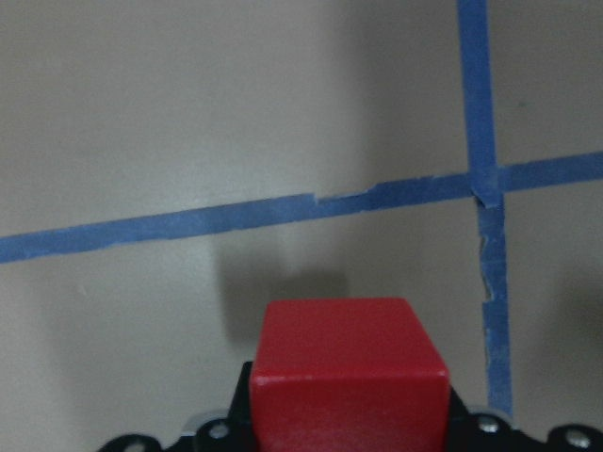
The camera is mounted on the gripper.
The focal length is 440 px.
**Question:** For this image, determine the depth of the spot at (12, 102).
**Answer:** The camera is 0.15 m from the spot at (12, 102).

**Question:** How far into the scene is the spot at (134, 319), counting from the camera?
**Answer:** That's 0.17 m.

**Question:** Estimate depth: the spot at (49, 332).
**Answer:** Maybe 0.17 m.

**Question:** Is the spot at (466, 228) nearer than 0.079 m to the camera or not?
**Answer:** no

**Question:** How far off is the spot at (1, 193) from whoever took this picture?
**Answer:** Estimated at 0.16 m.

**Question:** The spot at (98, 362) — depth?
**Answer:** 0.18 m, roughly.

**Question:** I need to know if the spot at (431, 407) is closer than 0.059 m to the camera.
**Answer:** no

